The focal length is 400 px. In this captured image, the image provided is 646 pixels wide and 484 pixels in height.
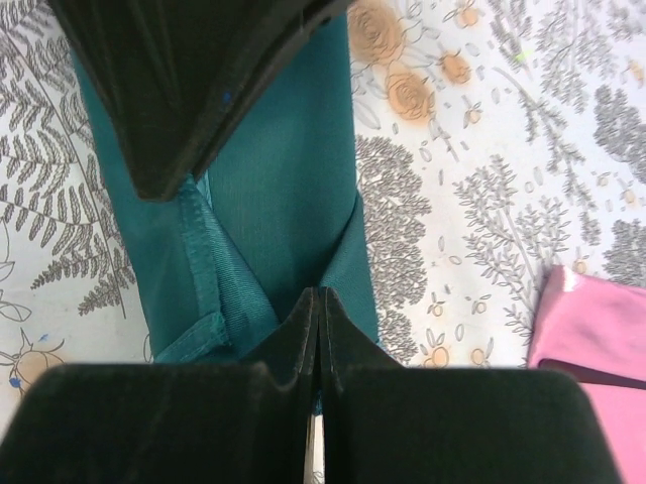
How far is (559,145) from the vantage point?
0.25 metres

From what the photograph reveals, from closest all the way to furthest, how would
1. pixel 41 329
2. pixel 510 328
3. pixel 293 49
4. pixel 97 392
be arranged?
pixel 97 392 → pixel 293 49 → pixel 41 329 → pixel 510 328

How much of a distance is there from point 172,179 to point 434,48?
175 mm

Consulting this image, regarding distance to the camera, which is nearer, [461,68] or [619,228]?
[461,68]

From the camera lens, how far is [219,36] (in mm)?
100

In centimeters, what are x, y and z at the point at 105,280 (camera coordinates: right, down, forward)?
(-8.7, 1.4, 15.7)

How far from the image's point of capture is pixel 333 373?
0.233 ft

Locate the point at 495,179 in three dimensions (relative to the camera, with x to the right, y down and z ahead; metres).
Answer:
(0.100, -0.039, 0.231)

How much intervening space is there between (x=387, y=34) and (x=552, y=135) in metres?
0.12

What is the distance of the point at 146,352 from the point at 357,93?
0.16 meters

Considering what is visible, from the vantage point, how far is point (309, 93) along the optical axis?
0.17 metres

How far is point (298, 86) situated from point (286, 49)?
0.06m

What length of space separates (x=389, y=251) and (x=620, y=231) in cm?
17.7

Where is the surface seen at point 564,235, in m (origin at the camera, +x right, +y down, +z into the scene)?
(0.150, -0.007, 0.245)

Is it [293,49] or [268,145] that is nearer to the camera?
[293,49]

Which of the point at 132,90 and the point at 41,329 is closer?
the point at 132,90

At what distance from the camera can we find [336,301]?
12.6 cm

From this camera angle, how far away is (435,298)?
8.20 inches

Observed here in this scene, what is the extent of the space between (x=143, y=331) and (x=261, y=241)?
60 millimetres

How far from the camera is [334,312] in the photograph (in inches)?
4.50

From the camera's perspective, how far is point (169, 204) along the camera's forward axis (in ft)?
0.48

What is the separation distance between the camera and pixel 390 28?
0.714 ft

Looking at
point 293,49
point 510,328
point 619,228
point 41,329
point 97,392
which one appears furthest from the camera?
point 619,228

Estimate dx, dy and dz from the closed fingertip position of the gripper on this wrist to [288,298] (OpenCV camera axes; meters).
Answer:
(-0.013, 0.002, 0.011)

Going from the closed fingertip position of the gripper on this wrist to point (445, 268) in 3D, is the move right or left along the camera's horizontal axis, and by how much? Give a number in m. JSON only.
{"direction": "right", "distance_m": 0.067}

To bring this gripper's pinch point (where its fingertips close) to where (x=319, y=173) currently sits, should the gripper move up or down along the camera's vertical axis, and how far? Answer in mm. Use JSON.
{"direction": "up", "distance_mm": 50}

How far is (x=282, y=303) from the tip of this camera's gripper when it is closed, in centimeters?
1.9
